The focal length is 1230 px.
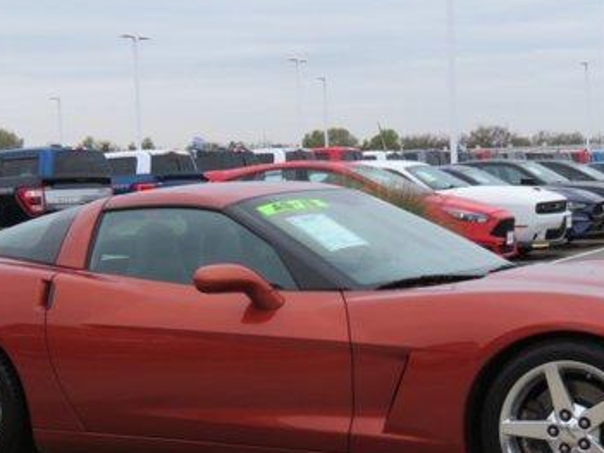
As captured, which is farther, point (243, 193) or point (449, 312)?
point (243, 193)

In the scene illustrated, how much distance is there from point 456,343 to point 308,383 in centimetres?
63

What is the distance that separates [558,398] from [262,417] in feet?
3.99

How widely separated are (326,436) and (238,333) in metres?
0.56

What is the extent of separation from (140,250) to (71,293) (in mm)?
354

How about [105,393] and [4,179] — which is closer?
[105,393]

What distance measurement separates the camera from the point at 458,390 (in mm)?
4656

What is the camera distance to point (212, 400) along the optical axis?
5.08m

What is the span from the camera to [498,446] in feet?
15.1

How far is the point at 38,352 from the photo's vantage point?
5451 mm

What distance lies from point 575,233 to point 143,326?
1608 centimetres

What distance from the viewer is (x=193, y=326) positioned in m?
5.12

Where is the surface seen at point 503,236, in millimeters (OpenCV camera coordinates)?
(2562, 130, 15558)

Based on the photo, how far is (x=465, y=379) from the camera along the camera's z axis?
4.65 m

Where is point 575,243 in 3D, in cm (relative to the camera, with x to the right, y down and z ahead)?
(472, 29, 2102)

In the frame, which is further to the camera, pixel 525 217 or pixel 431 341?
pixel 525 217

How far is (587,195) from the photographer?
20.8 metres

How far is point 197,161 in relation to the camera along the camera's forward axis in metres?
28.7

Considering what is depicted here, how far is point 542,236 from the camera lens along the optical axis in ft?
58.1

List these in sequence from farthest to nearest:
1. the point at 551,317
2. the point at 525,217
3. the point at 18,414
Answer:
the point at 525,217 → the point at 18,414 → the point at 551,317

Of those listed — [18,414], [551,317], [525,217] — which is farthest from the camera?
[525,217]

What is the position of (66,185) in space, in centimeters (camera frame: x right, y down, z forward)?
(-325, -56, 1721)

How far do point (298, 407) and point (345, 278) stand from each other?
56 centimetres
